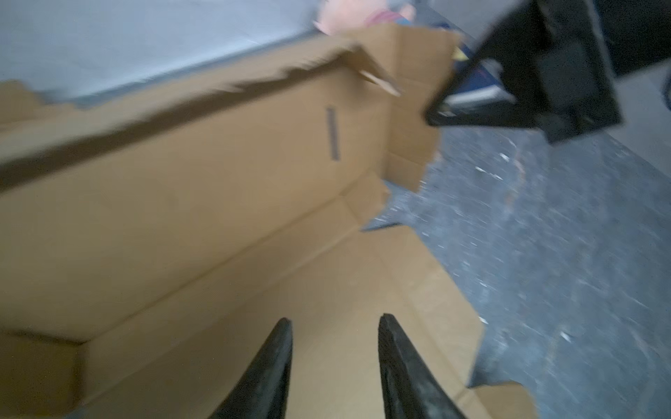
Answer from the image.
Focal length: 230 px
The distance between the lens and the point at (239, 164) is 18.6 cm.
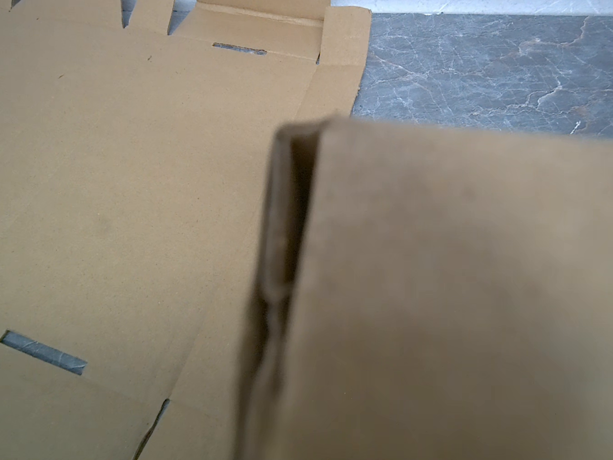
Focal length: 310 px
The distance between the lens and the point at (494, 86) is 26.0 cm.
